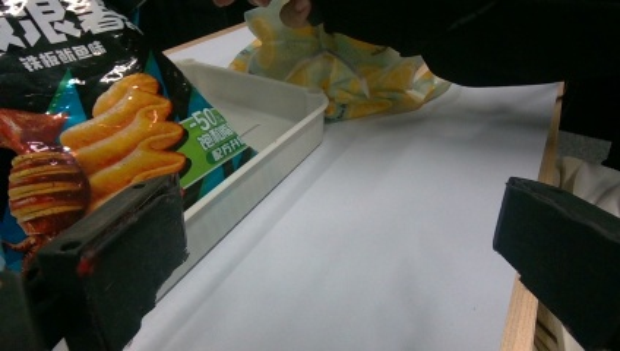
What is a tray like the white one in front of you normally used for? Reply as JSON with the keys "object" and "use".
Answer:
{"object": "tray", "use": "holding or carrying items"}
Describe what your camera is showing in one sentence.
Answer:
A colorful snack bag sits by a shallow white tray on a white surface with wooden edges, with a yellow-patterned crumpled item and a person's dark sleeve behind, and two dark gripper fingers at the sides.
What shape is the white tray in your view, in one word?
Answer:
Rectangular
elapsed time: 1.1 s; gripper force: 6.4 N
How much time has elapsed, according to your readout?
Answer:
The elapsed time is 1.1 s.
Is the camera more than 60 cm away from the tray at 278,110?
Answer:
No
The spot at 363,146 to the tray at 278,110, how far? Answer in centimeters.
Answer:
9.0 cm
